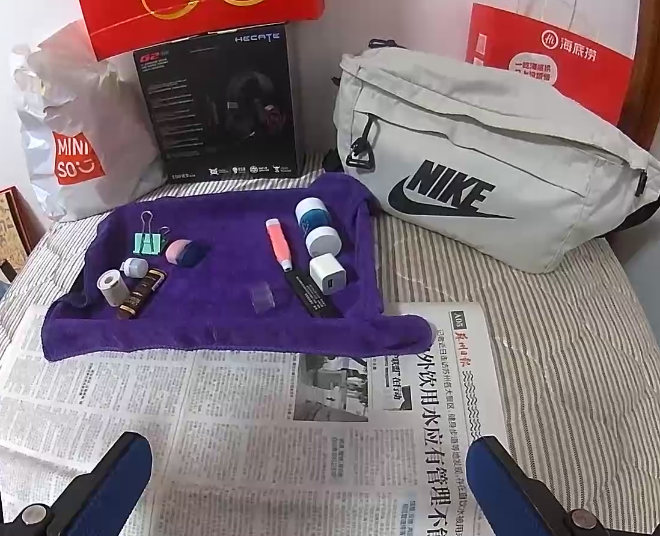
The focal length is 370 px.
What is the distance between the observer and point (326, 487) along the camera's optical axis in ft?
0.756

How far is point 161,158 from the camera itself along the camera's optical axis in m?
0.534

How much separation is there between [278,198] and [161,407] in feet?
0.909

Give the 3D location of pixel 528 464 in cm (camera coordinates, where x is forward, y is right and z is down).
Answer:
(23.4, 16.3, 14.9)

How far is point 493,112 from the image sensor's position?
0.349 meters

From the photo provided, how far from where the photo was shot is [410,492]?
0.225m

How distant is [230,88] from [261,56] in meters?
0.061

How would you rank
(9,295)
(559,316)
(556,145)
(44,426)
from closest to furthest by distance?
1. (44,426)
2. (556,145)
3. (559,316)
4. (9,295)

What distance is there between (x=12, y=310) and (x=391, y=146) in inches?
21.31

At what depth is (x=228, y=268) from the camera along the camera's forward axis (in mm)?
397

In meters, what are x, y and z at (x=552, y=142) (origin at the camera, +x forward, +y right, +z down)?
(0.317, 0.227, -0.139)

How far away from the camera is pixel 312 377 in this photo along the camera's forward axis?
0.998ft

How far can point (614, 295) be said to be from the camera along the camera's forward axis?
0.371 metres

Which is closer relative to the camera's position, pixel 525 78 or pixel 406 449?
pixel 406 449

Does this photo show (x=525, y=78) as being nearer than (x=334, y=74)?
Yes

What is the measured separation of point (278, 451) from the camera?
10.01 inches

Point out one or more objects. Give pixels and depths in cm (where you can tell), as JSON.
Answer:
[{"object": "white charger", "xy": [327, 275], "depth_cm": 34.8}, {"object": "pink highlighter", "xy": [279, 244], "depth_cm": 40.4}, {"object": "green binder clip", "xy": [146, 242], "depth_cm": 41.9}, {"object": "newspaper", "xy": [279, 493], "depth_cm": 22.7}, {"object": "clear cap", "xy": [264, 298]}, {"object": "tape roll", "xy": [112, 287], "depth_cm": 34.7}]

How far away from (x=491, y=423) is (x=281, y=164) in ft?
1.419
